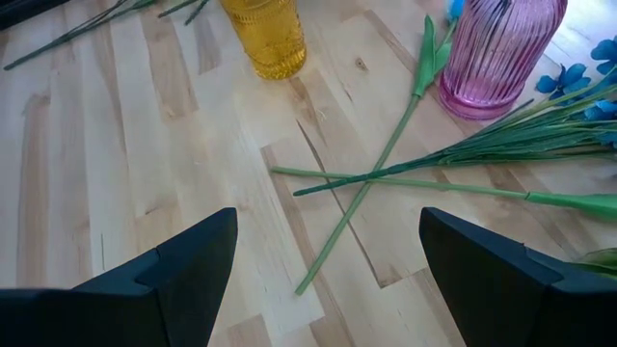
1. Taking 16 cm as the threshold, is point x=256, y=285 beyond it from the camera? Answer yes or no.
Yes
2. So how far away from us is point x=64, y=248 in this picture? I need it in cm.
29.0 cm
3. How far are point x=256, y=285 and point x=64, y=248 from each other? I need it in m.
0.195 m
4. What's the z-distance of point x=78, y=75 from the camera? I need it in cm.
40.0 cm
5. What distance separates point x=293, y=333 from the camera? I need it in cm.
22.2 cm
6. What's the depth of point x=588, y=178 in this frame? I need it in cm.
22.7 cm
